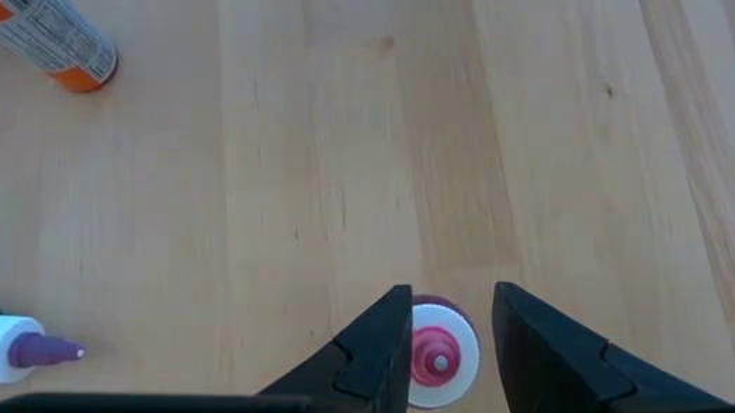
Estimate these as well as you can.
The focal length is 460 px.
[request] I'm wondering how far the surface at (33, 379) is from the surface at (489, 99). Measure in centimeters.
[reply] About 26.1 cm apart.
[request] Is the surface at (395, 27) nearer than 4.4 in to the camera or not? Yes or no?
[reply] no
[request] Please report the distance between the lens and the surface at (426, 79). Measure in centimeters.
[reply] 24.6 cm from the camera.
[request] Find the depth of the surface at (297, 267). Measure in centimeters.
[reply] Close to 22.4 cm.
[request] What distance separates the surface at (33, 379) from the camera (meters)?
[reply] Around 0.216 m.
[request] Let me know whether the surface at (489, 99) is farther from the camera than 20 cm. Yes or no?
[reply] yes
